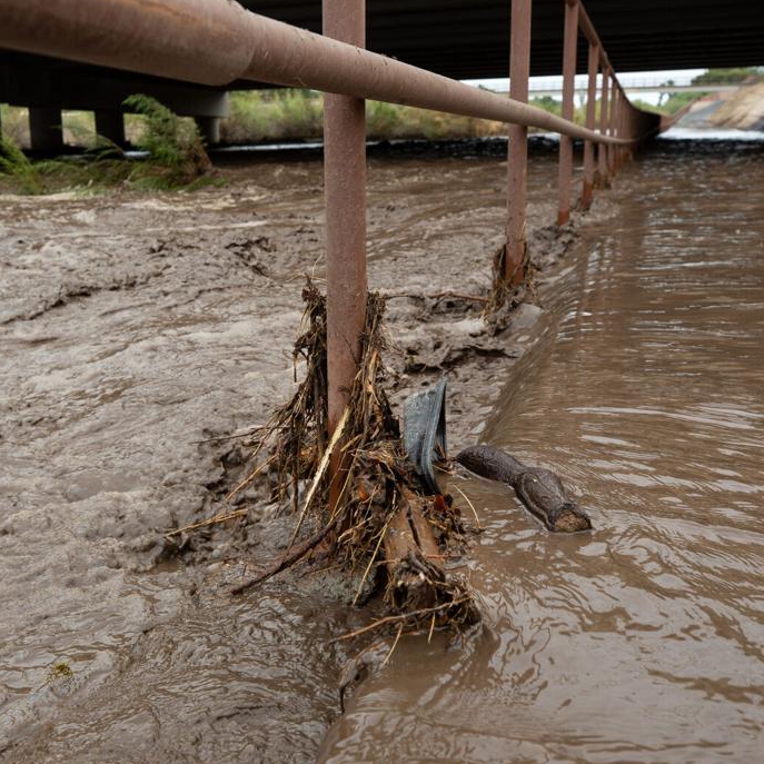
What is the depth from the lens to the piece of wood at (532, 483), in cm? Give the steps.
Edge pixels: (473, 445), (589, 529)
Physical size across the line of sight ≈ 23.5 cm
Size in pixels = √((589 − 473)² + (529 − 445)²) = 143 px
Focal length ≈ 860 px
Distance from the camera = focal length × physical size / size in pixels = 860 × 23.5 / 143 = 141.3 cm
